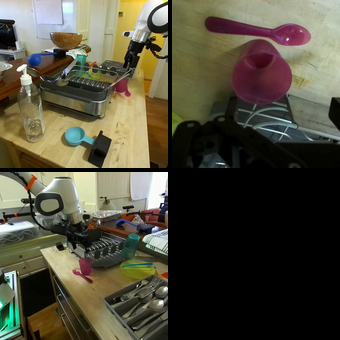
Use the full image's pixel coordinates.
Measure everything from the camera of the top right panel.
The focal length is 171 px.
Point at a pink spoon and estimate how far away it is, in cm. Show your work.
Location: (249, 29)
Opposite edges: (205, 27), (310, 36)
Size in pixels = sqrt((310 - 205)^2 + (36 - 27)^2) = 105 px
Real size ≈ 16.2 cm
Depth = focal length * real size / size in pixels = 171 * 16.2 / 105 = 26.4 cm
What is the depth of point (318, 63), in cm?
29.3
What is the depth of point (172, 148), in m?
0.09
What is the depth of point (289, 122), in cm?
22.4
